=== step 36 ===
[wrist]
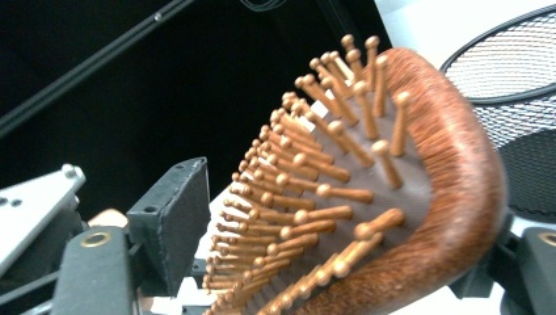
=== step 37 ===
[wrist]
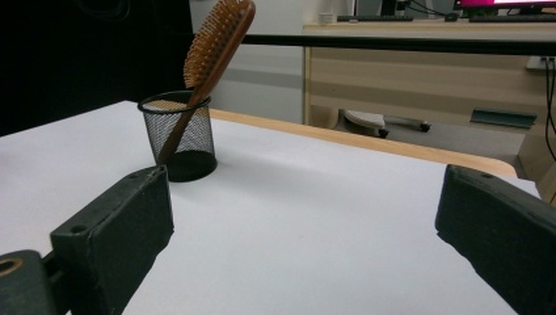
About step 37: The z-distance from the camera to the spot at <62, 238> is 2 inches.
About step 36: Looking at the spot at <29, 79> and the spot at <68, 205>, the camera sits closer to the spot at <68, 205>.
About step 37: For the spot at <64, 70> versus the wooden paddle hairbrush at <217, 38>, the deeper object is the spot at <64, 70>.
